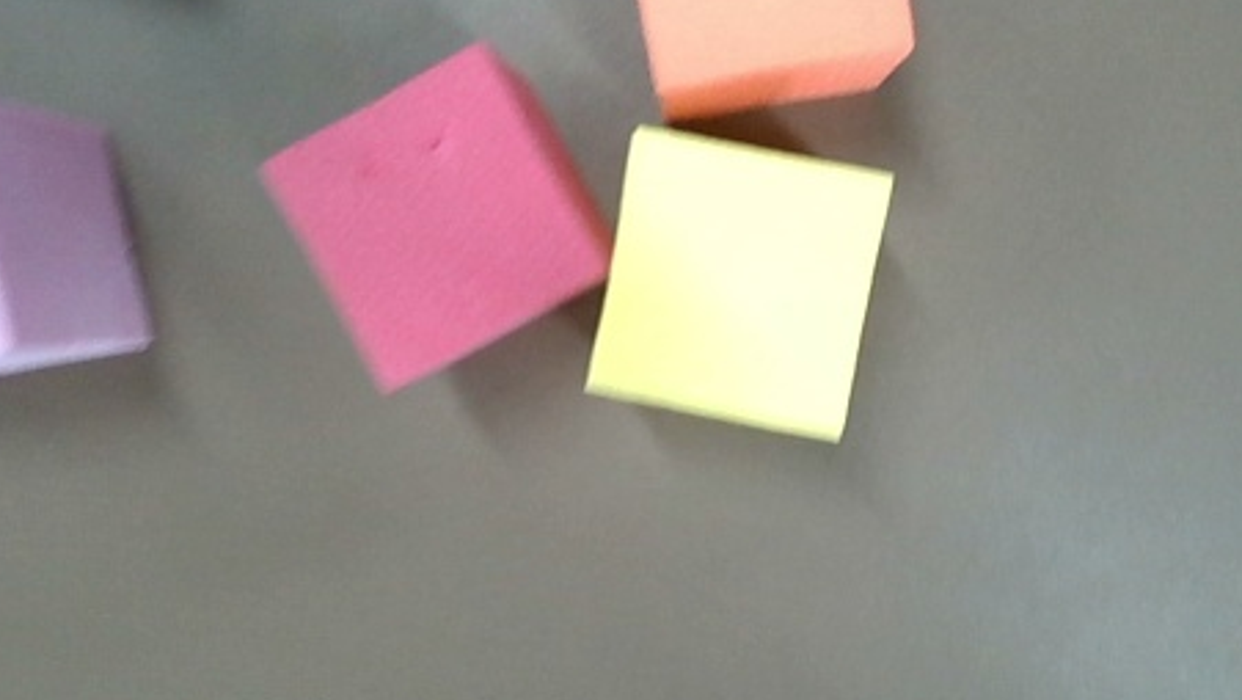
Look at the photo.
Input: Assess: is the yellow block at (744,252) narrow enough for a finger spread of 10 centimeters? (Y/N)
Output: Y
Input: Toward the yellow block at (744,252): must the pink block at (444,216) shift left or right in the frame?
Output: Right
